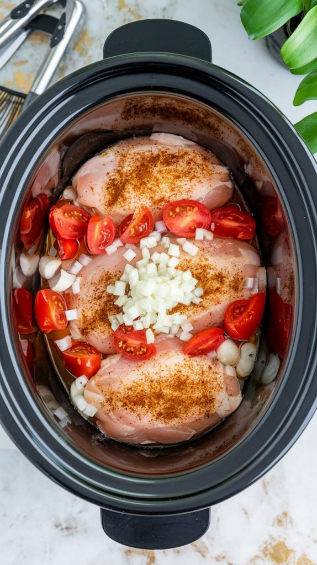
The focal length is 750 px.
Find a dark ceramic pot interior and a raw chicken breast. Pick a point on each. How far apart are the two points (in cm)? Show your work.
Dark ceramic pot interior: at (270, 248), depth ~ 59.6 cm
Raw chicken breast: at (205, 266), depth ~ 59.1 cm
Difference in the image plane ~ 5.4 cm
Depth difference = 59.6 - 59.1 = 0.5 cm
Total distance = sqrt(difference in the image plane**2 + depth difference**2) = sqrt(5.4**2 + 0.5**2) = 5.4 cm
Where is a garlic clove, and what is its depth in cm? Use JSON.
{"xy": [246, 359], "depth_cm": 60.3}
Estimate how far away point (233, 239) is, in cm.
60.5
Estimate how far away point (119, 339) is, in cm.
59.1
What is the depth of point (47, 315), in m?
0.600
